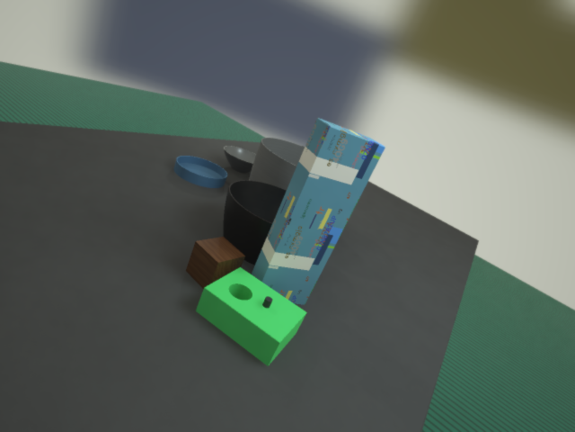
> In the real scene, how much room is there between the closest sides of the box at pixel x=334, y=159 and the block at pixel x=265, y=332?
About 4 millimetres.
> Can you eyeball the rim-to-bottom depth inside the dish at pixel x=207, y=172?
About 16 millimetres.
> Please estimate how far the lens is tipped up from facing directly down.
About 69°.
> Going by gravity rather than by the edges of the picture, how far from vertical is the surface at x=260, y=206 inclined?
About 13°.
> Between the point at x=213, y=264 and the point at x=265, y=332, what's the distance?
About 103 millimetres.
